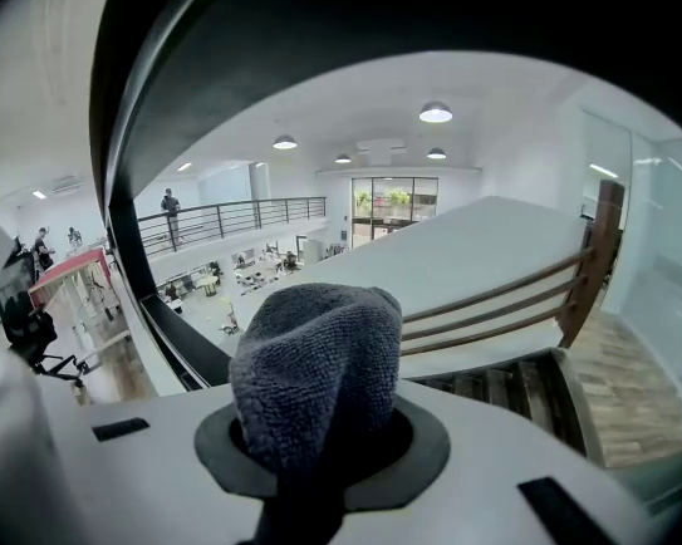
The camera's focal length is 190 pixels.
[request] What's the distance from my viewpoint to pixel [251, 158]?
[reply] ~519.6 cm
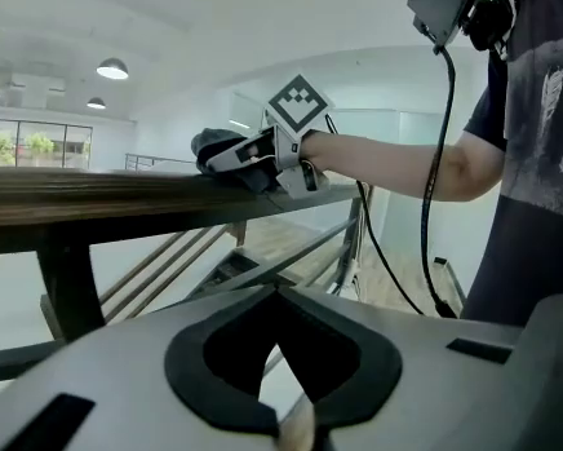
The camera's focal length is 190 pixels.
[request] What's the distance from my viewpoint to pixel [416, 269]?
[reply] ~241.4 cm
